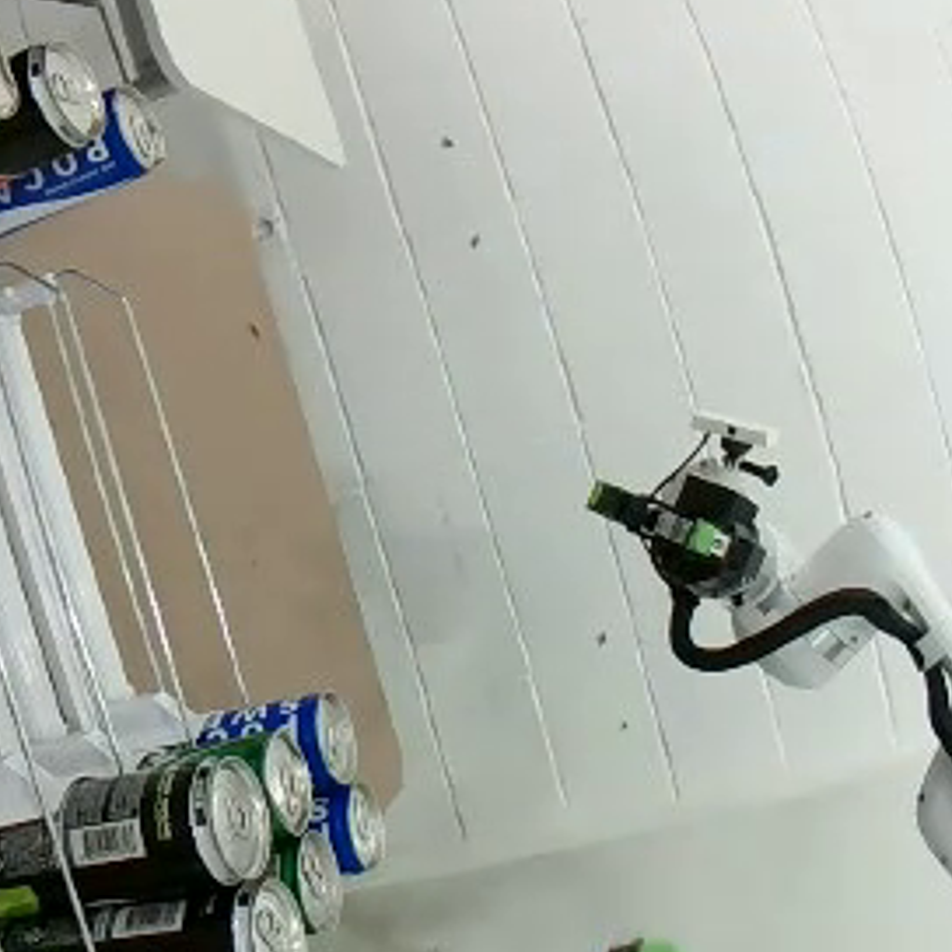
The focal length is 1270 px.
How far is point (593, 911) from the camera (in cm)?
214.3
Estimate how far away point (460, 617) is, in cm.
215.2
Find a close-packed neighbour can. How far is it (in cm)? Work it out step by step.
Position in the image: (180, 831)
Edges: (108, 778), (127, 896)
Size in the image = √((127 − 108)² + (896 − 778)²) = 120 px
True size ≈ 5.0 cm
Depth = focal length × true size ÷ size in the image = 1270 × 5.0 ÷ 120 = 52.9 cm
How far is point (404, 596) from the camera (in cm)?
217.7
